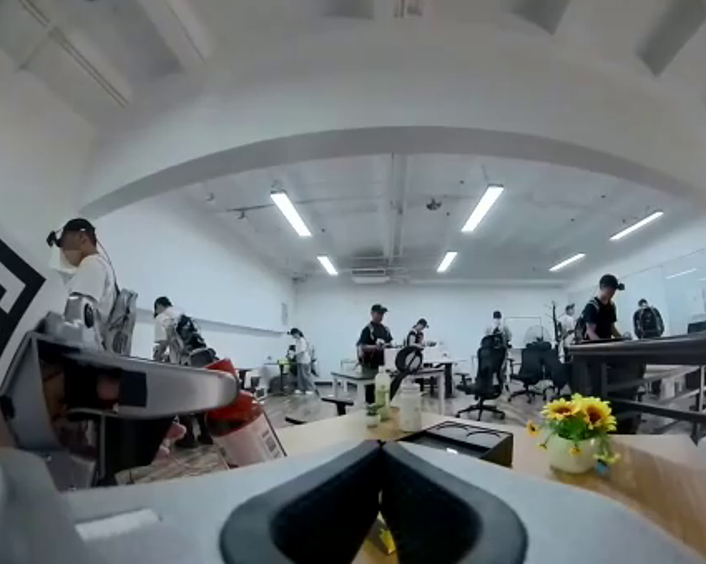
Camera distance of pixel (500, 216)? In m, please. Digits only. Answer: 4.32
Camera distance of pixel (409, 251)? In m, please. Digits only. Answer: 5.89
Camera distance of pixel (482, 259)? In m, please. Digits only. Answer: 5.60
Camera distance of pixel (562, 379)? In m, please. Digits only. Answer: 2.95
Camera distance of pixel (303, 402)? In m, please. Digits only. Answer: 4.26
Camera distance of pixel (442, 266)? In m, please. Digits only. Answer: 5.28
